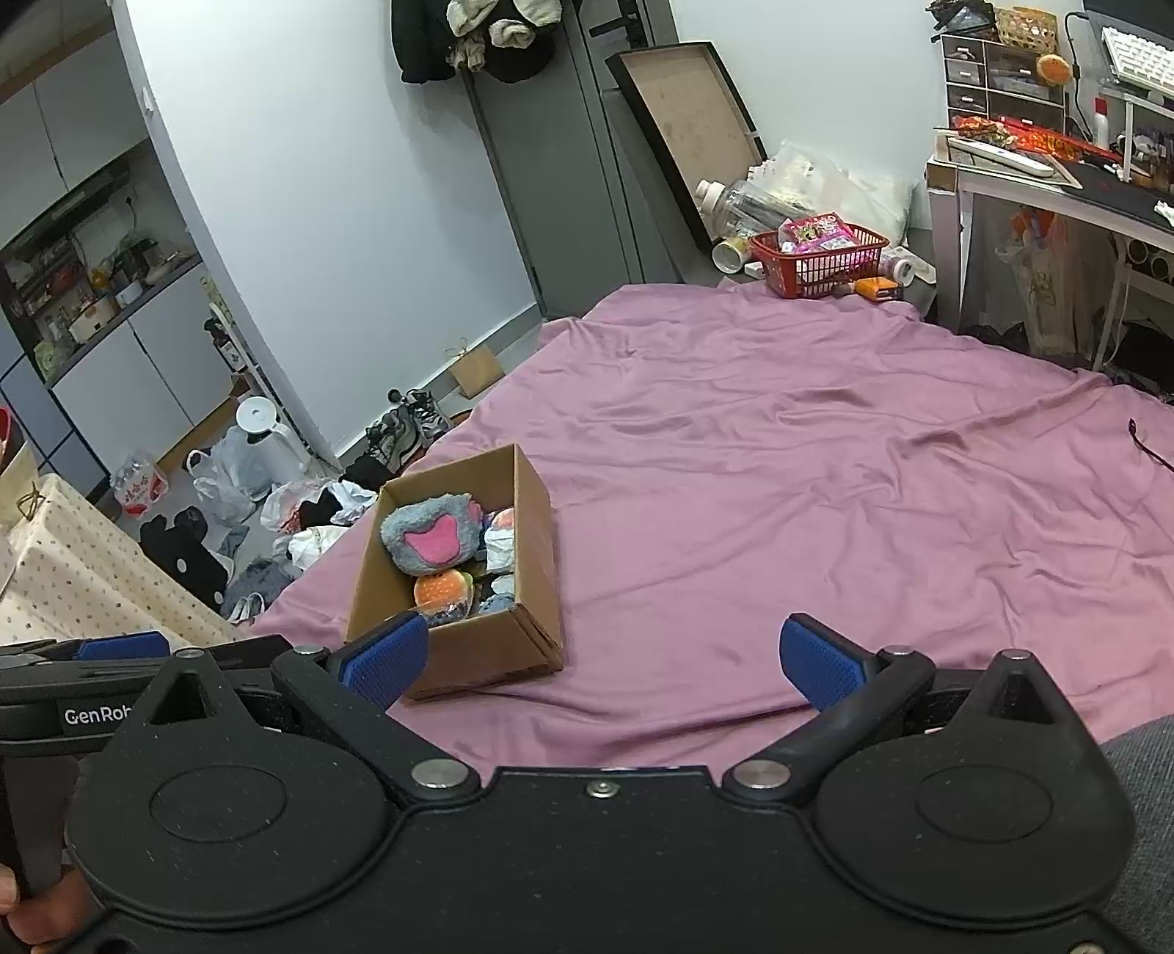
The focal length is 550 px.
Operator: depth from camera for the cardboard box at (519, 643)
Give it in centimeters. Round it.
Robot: 38
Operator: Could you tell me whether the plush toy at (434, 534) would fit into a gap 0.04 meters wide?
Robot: No
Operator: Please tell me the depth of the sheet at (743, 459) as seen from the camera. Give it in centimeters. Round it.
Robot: 53
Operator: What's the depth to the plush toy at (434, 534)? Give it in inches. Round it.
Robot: 19
